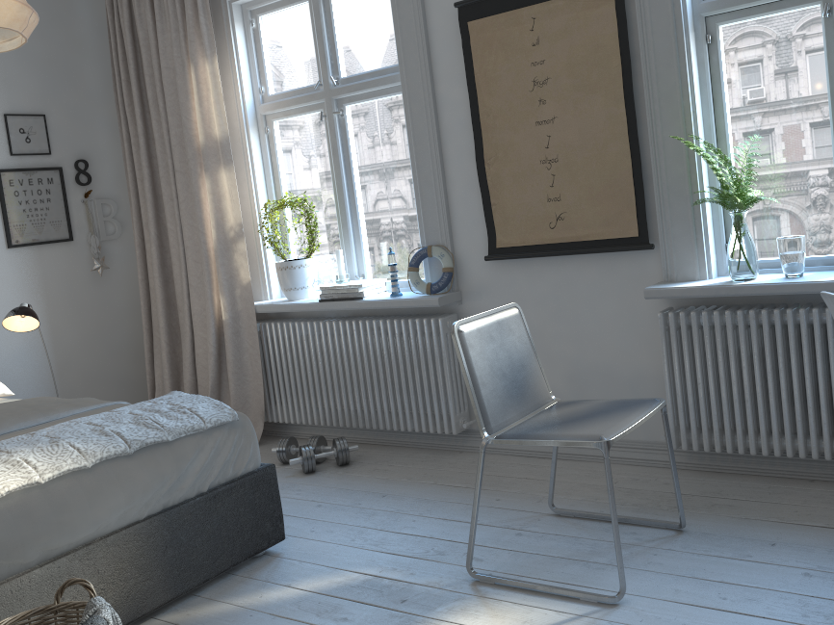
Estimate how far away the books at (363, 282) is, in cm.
423.9
